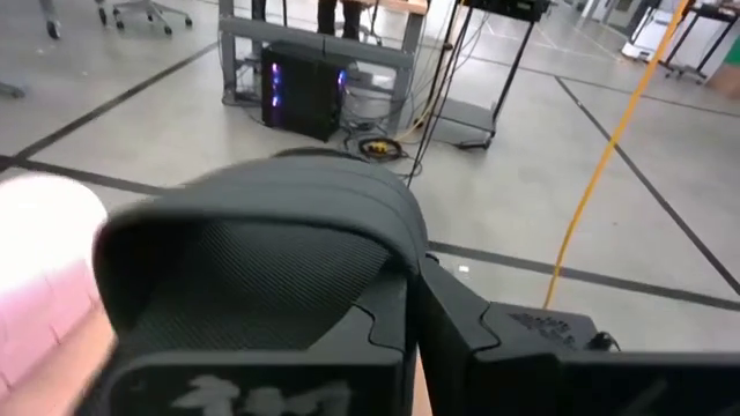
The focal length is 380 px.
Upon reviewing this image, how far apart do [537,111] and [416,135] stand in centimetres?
149.6

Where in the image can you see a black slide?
(266, 250)

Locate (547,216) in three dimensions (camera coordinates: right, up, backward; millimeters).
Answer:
(1016, -38, -2159)

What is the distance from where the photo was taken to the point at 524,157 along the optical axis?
2670 mm

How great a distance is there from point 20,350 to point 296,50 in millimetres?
2283

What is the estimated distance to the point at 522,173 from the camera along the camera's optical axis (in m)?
2.487

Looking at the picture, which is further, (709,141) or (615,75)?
(615,75)

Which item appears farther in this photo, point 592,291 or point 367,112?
point 367,112

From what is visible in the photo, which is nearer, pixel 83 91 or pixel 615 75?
pixel 83 91

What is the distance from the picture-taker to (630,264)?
6.439 feet

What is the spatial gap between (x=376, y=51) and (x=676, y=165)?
2.651m

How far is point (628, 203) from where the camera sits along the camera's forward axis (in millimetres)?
2436

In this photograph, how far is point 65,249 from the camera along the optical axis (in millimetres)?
190

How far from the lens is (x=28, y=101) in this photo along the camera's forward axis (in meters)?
2.136

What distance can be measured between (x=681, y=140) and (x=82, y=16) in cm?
553.3

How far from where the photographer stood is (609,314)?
1653 mm

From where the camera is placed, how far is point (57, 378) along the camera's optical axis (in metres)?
0.183

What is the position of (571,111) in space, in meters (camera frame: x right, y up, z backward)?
(1.924, 0.949, -3.582)
